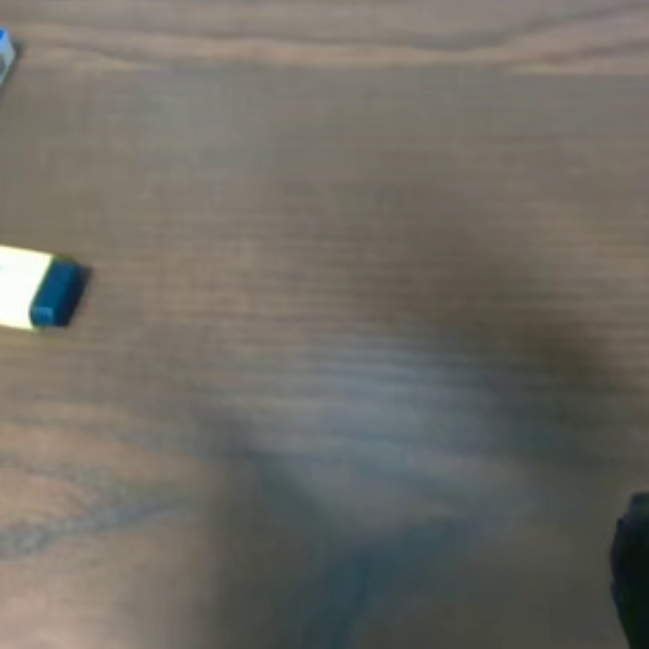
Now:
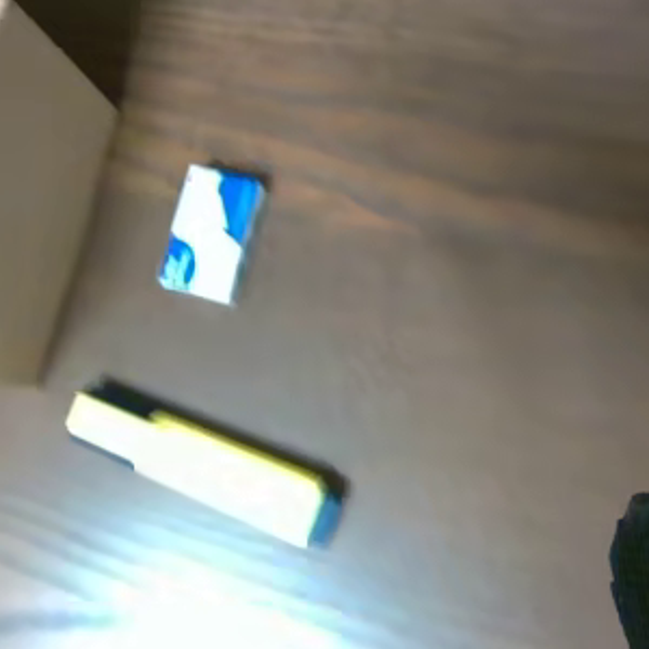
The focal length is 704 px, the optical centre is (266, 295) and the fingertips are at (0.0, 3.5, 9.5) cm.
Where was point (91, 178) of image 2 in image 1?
out of view
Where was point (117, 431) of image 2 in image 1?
out of view
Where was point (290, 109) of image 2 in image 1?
[43, 3]
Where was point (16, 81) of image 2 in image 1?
out of view
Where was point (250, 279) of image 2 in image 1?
out of view
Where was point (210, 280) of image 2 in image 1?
out of view
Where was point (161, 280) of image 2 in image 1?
out of view
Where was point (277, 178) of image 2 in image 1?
[27, 46]
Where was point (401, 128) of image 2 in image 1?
[145, 4]
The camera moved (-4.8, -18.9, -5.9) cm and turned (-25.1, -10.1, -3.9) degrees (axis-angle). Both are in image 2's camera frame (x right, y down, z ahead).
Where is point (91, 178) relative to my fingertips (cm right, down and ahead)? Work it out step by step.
In image 1: out of view, so can't triangulate
Depth ≈ 31.5 cm
Right of the camera = (x - centre x) · depth / focal length = (91 - 266) · 31.5 / 704 = -7.8 cm
Down from the camera = (y - centre y) · depth / focal length = (178 - 295) · 31.5 / 704 = -5.2 cm
Offset = (right, down, depth) - fingertips = (-7.8, -5.2, 31.5) - (0.0, 3.5, 9.5) = (-7.8, -8.7, 22.0) cm
Between the fingers? no
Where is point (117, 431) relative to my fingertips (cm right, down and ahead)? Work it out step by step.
In image 1: out of view, so can't triangulate
Depth ≈ 28.9 cm
Right of the camera = (x - centre x) · depth / focal length = (117 - 266) · 28.9 / 704 = -6.1 cm
Down from the camera = (y - centre y) · depth / focal length = (431 - 295) · 28.9 / 704 = 5.6 cm
Offset = (right, down, depth) - fingertips = (-6.1, 5.6, 28.9) - (0.0, 3.5, 9.5) = (-6.1, 2.1, 19.4) cm
Between the fingers? no
